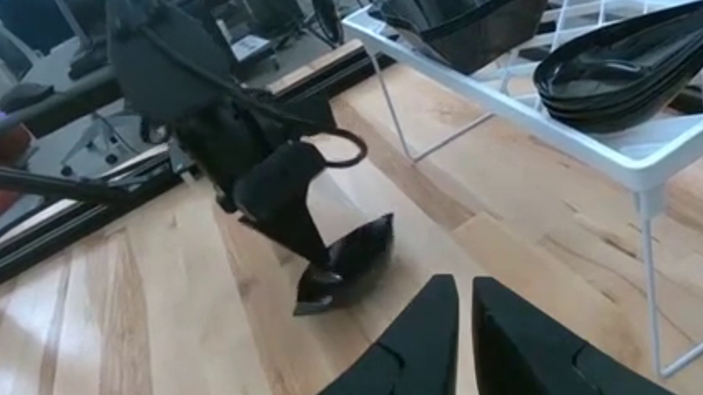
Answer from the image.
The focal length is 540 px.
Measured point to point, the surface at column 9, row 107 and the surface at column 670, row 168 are 124.4 centimeters apart.
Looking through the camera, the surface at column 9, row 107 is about 113.7 centimeters away.
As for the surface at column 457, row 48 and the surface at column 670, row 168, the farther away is the surface at column 457, row 48.
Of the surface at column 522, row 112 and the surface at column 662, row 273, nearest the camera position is the surface at column 522, row 112.
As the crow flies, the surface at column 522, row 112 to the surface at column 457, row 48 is 7.0 centimeters.
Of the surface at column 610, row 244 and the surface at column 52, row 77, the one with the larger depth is the surface at column 52, row 77.
